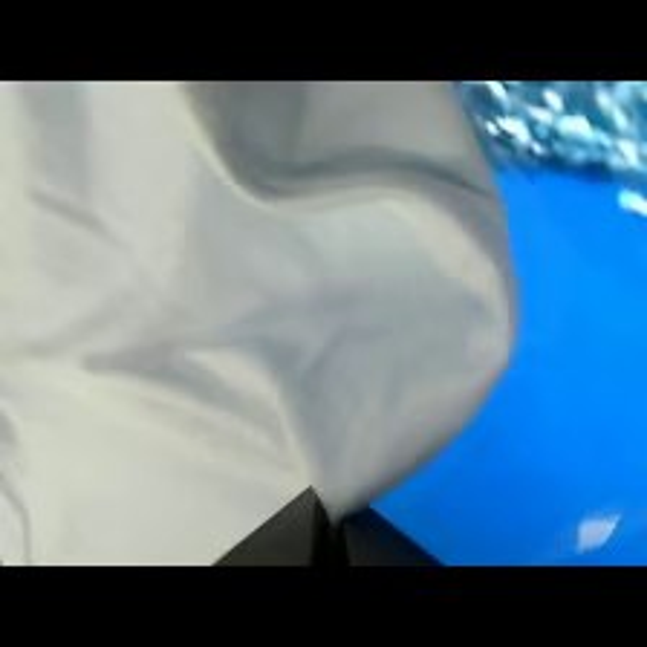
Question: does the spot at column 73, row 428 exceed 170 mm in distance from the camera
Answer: yep

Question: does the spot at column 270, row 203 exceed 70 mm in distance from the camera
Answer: yep

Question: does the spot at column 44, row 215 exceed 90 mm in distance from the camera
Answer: yep

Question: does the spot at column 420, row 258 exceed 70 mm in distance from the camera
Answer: yep

